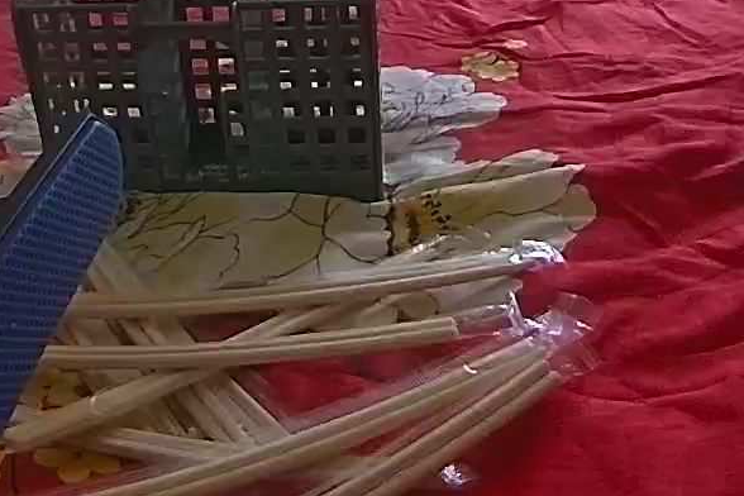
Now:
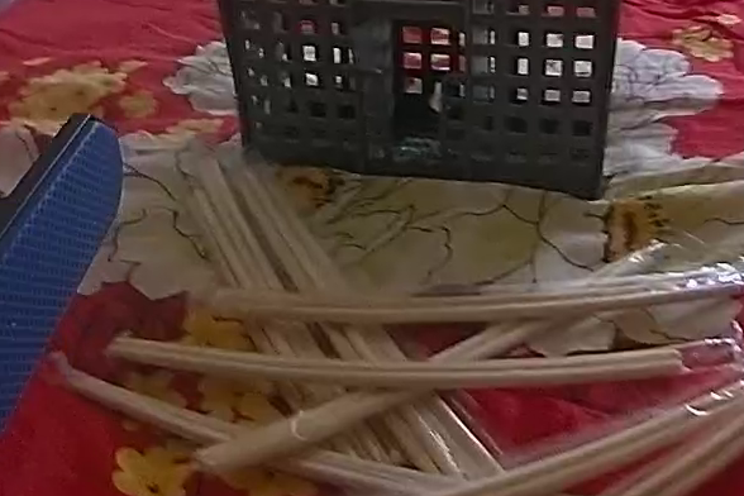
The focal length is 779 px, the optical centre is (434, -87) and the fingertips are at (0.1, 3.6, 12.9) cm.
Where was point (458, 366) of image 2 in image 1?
[247, 344]
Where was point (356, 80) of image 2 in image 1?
[147, 105]
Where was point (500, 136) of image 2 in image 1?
[282, 148]
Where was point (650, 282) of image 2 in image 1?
[432, 268]
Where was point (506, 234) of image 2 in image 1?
[293, 236]
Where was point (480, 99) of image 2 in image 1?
[259, 114]
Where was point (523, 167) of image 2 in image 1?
[306, 177]
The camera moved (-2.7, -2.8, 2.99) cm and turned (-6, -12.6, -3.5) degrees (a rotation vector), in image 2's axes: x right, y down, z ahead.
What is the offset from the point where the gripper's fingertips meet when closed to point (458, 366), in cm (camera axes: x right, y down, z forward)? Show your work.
Same point in image 1: (247, 344)
Lens distortion: noticeable, but triangulation still works here
Without the rotation = (247, 344) rotated by (6, 12.6, 3.5) degrees = (405, 226)
Shift in y = 226 - 366 = -140 px
Pixels from centre = 226 - (-87) = 313 px
Depth = (focal length · move down - pixels from centre · move ahead) / shift = (779 · (-2.8) - 313 · 2.99) / (-140) = (-2181.2 - 935.87) / (-140) = -3117.07 / (-140) = 22.3 cm
Right of the camera ≈ 0.8 cm
Down from the camera ≈ 14.8 cm
Offset = (right, down, depth) - fingertips = (0.8, 14.8, 22.3) - (0.1, 3.6, 12.9) = (0.7, 11.2, 9.4) cm
If I closed now, would that point be between the fingertips? no
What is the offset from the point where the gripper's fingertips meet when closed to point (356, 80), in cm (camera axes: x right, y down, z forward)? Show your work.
Same point in image 1: (147, 105)
Lens distortion: too large to triangulate
Depth ≈ 33.7 cm
Right of the camera ≈ -3.5 cm
Down from the camera ≈ 7.4 cm
Offset = (right, down, depth) - fingertips = (-3.5, 7.4, 33.7) - (0.1, 3.6, 12.9) = (-3.6, 3.8, 20.8) cm
If I closed now, would that point be between the fingertips? no
